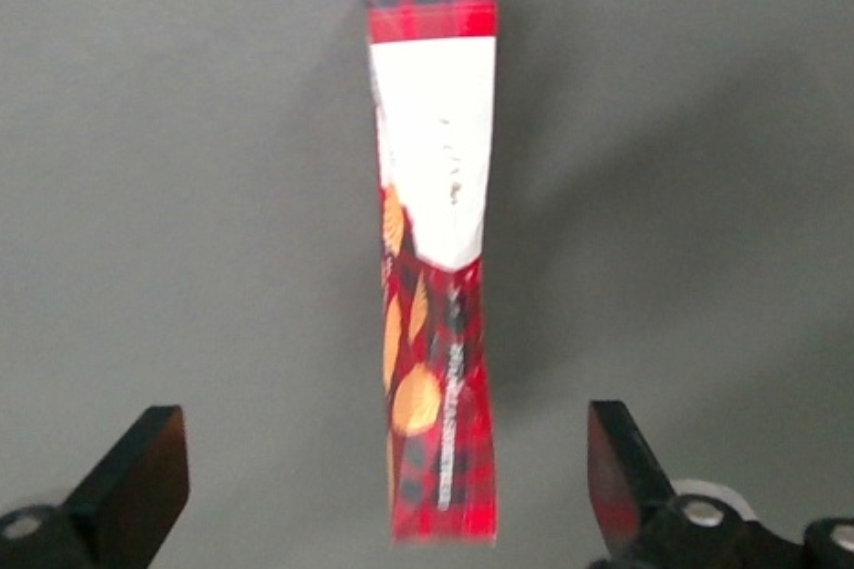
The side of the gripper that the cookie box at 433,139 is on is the right.
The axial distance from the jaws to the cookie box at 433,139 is 6.7cm.
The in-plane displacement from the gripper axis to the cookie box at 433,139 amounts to 1.2cm to the right and 5.6cm up.
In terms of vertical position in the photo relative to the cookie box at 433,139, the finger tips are further down.
